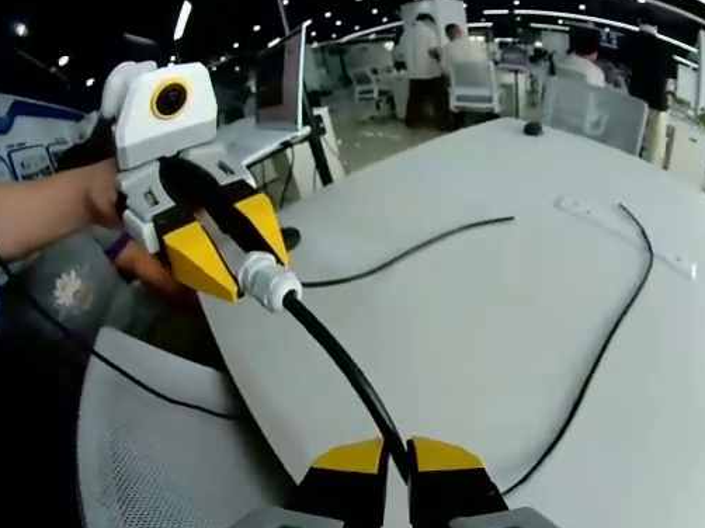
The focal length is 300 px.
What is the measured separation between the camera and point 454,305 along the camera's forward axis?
0.335 metres

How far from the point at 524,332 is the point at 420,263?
0.173m

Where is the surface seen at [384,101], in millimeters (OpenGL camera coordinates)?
(425, 2577, -4197)

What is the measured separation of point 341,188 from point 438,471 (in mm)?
638

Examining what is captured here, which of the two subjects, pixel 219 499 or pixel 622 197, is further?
pixel 622 197

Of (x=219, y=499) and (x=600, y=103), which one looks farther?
(x=600, y=103)

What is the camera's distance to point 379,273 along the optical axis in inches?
16.16

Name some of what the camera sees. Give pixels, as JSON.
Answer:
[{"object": "cable", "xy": [350, 368]}]

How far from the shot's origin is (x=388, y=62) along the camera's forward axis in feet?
12.843

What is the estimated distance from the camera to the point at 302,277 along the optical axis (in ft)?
1.450

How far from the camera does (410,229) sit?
476mm

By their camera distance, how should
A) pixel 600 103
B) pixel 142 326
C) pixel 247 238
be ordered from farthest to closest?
pixel 600 103 > pixel 142 326 > pixel 247 238

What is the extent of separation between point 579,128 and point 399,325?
113.5 cm

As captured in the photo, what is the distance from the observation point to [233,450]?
0.242 meters

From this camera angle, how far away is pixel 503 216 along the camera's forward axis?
0.453m

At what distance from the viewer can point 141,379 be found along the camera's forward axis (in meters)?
0.226

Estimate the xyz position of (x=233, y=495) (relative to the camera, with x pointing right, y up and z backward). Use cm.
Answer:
(-11.4, -19.9, -19.1)

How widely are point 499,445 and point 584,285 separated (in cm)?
24.6
